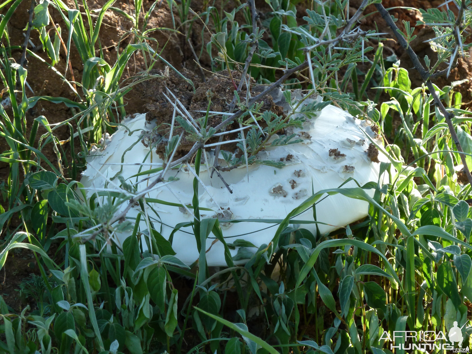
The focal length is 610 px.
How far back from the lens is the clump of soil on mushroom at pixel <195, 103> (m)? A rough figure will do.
0.50 meters
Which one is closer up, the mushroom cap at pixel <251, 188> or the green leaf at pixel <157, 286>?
the green leaf
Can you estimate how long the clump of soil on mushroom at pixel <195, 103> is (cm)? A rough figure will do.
11 centimeters
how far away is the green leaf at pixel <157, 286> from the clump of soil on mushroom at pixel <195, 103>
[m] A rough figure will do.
0.17 meters
